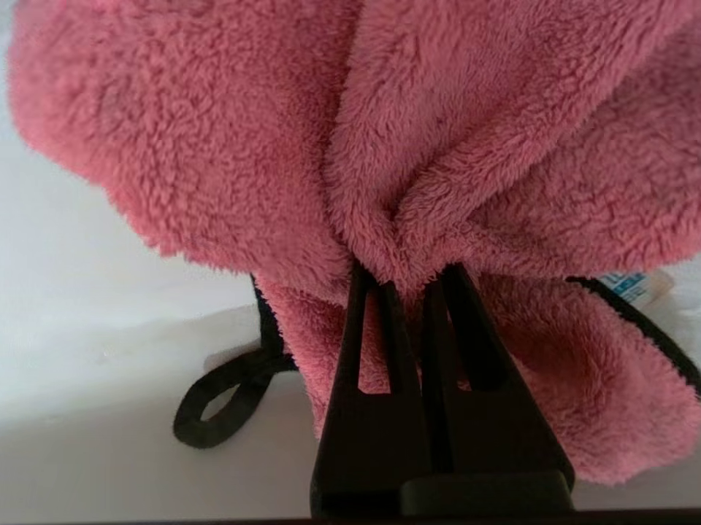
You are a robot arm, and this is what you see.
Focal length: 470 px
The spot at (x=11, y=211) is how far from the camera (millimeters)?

159

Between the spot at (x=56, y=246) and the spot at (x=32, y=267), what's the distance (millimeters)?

10

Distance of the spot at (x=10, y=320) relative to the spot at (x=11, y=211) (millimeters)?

45

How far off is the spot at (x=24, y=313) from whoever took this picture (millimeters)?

177

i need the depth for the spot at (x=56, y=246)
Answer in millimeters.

172

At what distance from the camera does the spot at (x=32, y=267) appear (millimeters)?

168

